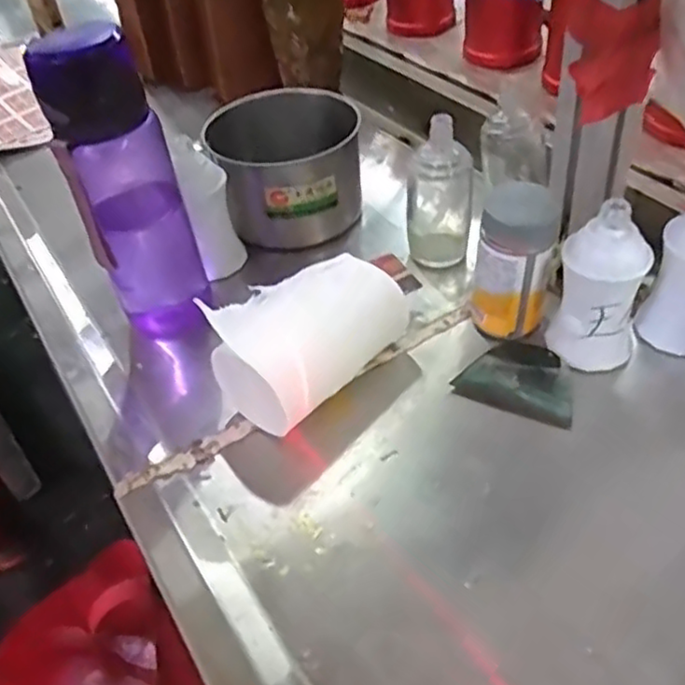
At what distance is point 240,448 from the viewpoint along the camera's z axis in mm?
477

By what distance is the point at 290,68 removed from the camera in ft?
2.509

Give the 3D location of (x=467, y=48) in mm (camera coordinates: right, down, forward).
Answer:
(146, -343, 811)

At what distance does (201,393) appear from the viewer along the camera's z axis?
23.72 inches

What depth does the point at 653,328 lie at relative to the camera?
50.0 cm

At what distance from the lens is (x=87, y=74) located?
41.5 centimetres

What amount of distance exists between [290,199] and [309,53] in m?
0.249

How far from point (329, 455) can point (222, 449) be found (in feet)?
0.241

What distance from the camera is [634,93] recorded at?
461 millimetres

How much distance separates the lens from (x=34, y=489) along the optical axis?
1.195 metres

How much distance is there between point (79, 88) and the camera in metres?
0.421

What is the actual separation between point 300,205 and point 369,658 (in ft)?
1.215

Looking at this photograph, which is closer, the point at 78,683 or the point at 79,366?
the point at 79,366

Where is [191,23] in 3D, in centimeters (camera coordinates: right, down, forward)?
(-17.9, -37.9, 82.4)

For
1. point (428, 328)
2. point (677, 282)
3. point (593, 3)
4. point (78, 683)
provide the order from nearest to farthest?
point (593, 3), point (677, 282), point (428, 328), point (78, 683)

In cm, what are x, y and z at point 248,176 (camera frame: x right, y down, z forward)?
(-8.0, -14.1, 58.9)

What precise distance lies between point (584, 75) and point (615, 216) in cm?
9.3

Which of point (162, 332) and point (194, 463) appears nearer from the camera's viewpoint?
point (194, 463)

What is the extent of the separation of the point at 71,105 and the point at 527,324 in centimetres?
34.3

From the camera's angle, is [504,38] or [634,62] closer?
[634,62]

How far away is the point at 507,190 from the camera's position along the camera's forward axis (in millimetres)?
458

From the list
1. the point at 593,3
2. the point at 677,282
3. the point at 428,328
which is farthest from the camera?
the point at 428,328

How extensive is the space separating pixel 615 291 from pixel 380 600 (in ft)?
0.811
